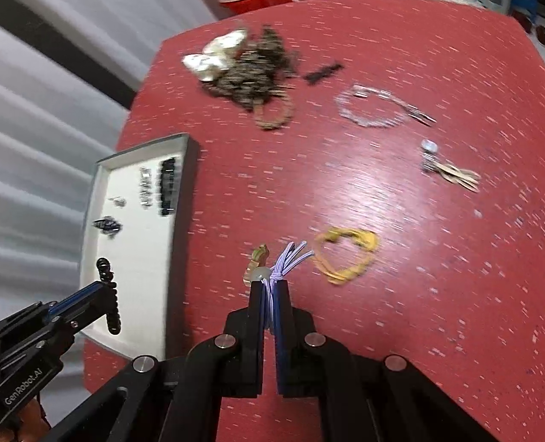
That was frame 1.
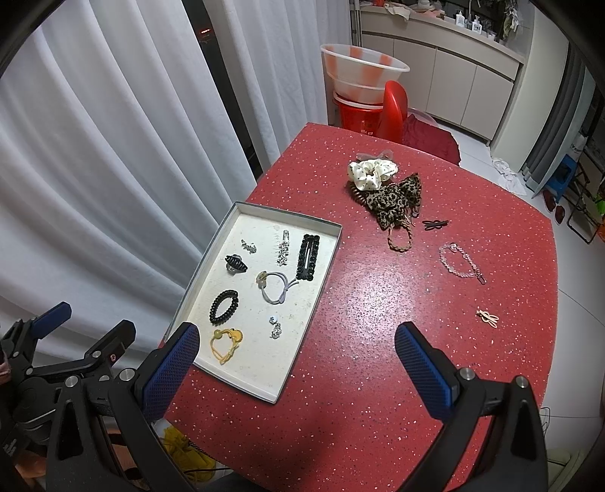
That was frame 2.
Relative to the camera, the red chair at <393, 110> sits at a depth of 66.0 centimetres.
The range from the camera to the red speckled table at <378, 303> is 33.4 centimetres.
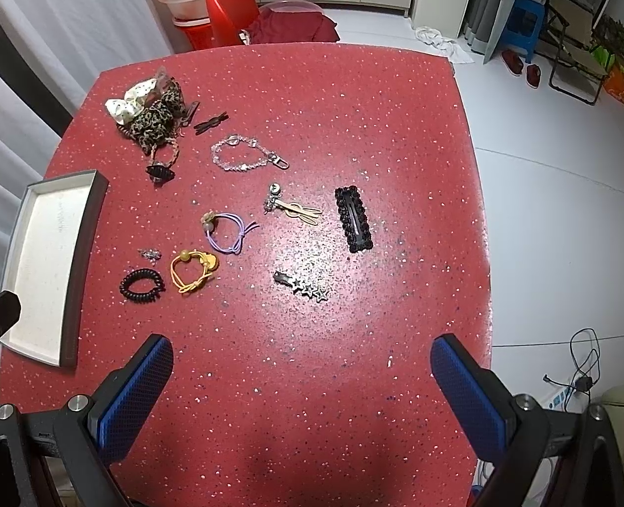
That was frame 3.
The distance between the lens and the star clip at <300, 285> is 32.0 centimetres.
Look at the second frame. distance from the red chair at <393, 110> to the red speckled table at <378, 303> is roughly 72.2 centimetres
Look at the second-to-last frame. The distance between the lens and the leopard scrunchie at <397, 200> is 37.2 centimetres.
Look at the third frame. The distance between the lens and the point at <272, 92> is 41.7 centimetres.
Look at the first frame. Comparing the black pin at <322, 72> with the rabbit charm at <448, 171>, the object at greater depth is the black pin.
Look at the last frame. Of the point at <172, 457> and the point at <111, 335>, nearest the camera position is the point at <172, 457>.
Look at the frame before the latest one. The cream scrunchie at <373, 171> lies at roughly 40.1 centimetres from the camera.
